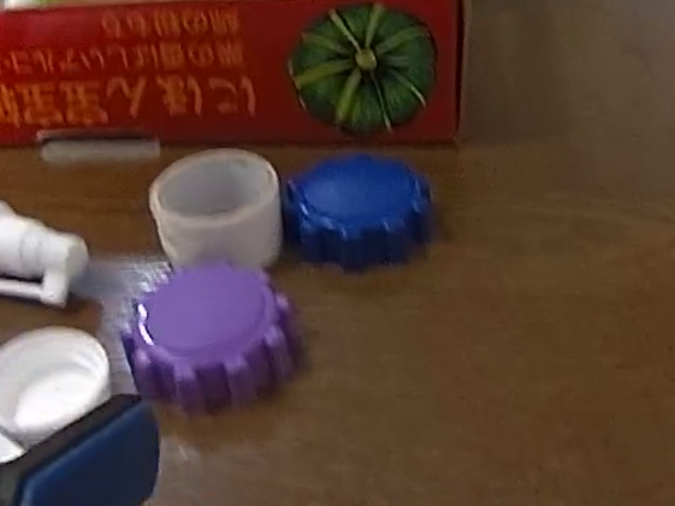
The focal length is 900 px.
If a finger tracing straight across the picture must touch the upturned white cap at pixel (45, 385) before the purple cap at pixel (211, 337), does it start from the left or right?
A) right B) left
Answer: B)
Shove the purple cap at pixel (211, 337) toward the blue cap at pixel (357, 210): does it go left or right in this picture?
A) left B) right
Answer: B)
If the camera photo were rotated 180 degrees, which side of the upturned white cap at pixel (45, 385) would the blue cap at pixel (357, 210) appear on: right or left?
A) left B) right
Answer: A)
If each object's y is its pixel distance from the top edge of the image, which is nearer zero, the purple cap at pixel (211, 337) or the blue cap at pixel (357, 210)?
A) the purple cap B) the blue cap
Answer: B)
